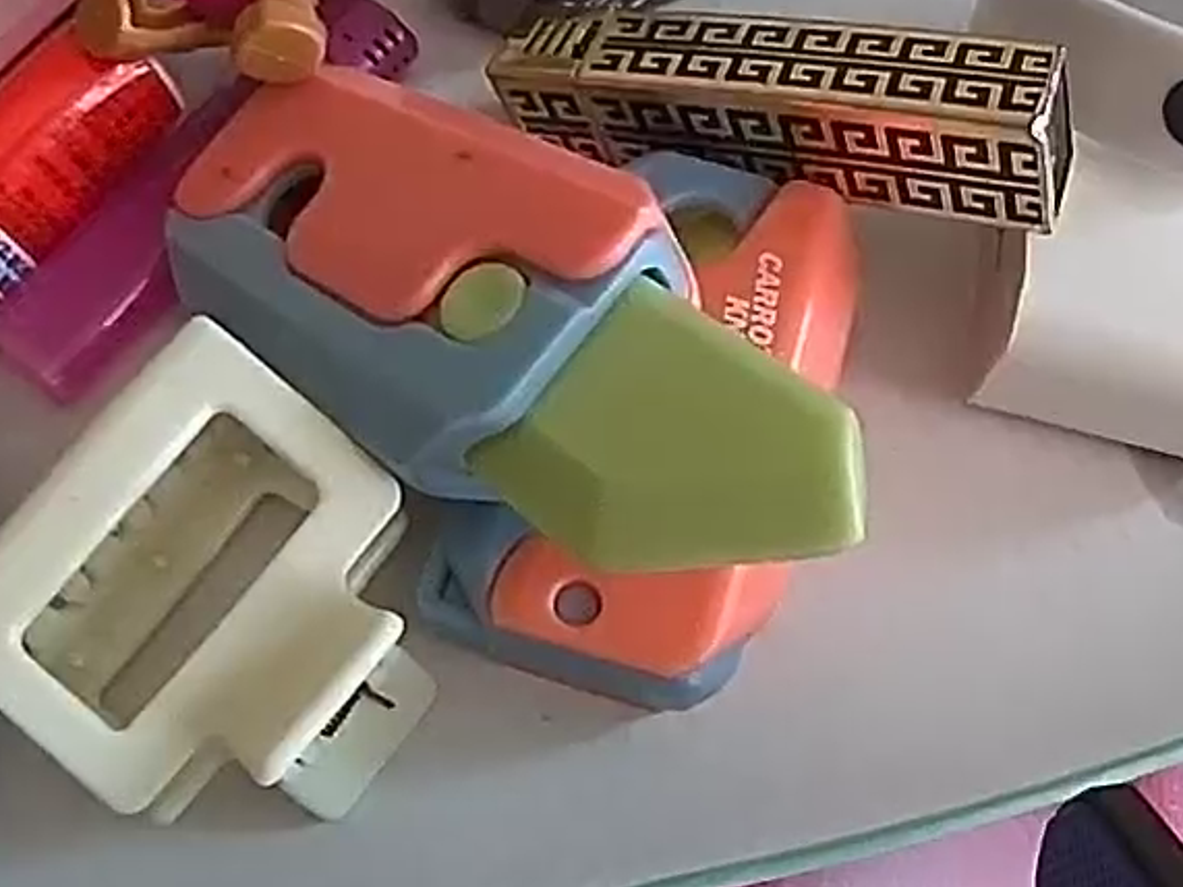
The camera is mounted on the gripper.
Input: How wide is the gold patterned box at (896, 117) where the fingers would close on it?
A. 21 millimeters
B. 41 millimeters
Output: A.
Input: Estimate, in the real 3D scene, the distance from the tray at (1057, 614) to the gold patterned box at (896, 117).
A. 118 millimeters
B. 24 millimeters
C. 40 millimeters
D. 69 millimeters
Output: D.
Input: For this image, determine the depth of the gold patterned box at (896, 117).
A. 308 millimeters
B. 145 millimeters
Output: B.
Input: Estimate how far from the lens the tray at (1057, 614) is.
A. 157 millimeters
B. 84 millimeters
Output: A.
